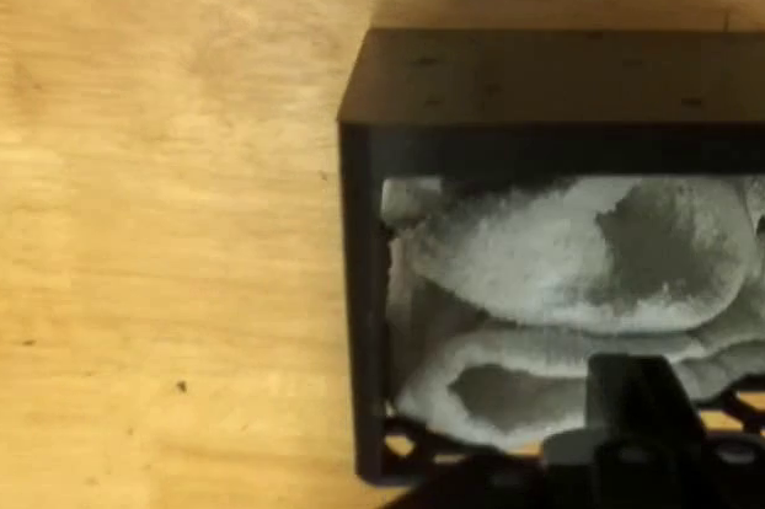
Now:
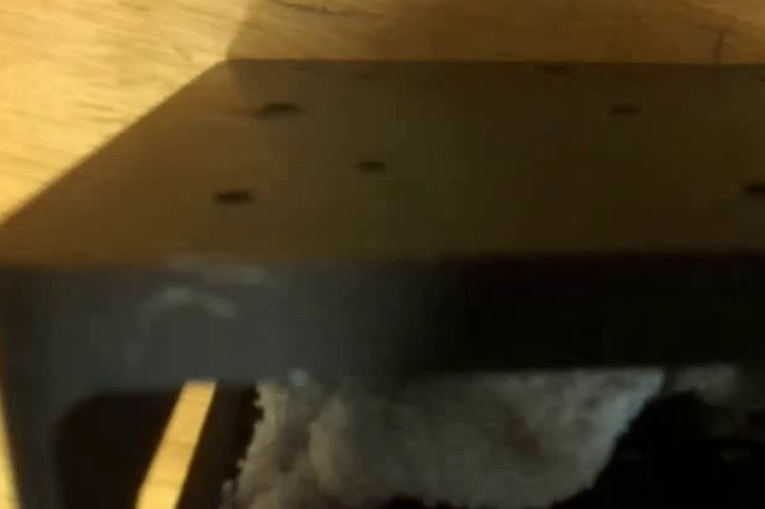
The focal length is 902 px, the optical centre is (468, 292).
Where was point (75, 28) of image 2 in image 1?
[301, 92]
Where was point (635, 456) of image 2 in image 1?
on the gripper
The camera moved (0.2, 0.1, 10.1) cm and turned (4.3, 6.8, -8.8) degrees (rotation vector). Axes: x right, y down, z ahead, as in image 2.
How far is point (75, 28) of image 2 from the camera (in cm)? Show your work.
Same point in image 1: (301, 92)
Lens distortion: small
Corrected for the turn = (301, 92) rotated by (-4.3, -6.8, 8.8) degrees = (219, 126)
Shift in x = 219 − 75 = 144 px
Pixels from centre = 219 − 468 = -249 px
Depth = (focal length × move right − pixels from centre × move ahead) ÷ shift = (902 × 0.2 − (-249) × 10.1) ÷ 144 = (180.4 − (-2514.9)) ÷ 144 = 2695.3 ÷ 144 = 18.7 cm
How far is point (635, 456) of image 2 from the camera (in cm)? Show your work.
Same point in image 1: it moves with the camera, so can't triangulate
Depth by eye ≈ 12.5 cm
